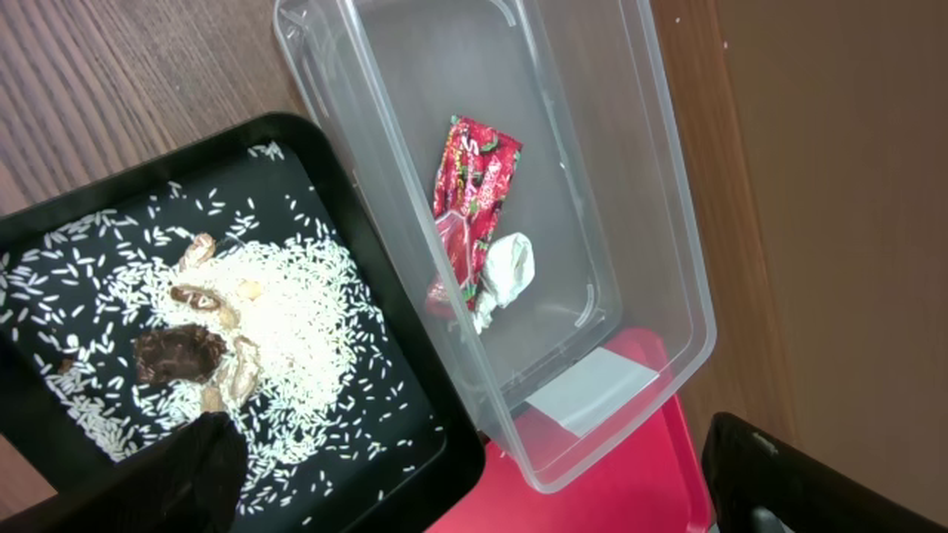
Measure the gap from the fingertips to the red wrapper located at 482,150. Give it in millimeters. 265 millimeters
